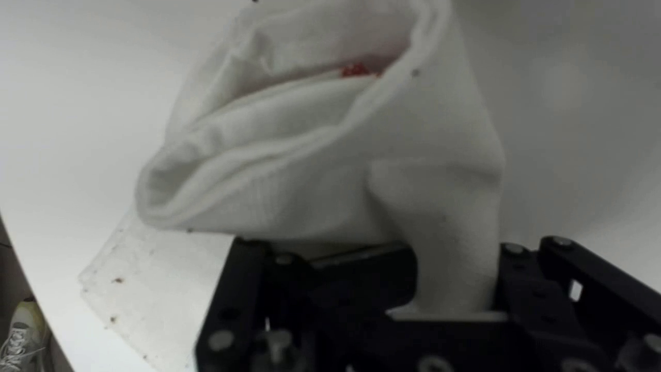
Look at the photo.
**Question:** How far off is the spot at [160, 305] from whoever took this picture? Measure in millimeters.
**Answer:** Looks like 186 millimeters.

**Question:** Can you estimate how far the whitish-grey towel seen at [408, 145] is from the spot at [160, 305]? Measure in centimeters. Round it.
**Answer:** That's roughly 14 centimeters.

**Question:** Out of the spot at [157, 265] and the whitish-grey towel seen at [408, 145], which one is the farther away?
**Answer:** The spot at [157, 265] lies farther out.

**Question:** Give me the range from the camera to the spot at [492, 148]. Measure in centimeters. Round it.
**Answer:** Maybe 13 centimeters.

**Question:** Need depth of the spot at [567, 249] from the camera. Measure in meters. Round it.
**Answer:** I'd say 0.13 meters.

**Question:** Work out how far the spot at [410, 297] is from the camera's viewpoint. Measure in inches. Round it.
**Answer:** Depth: 5 inches.

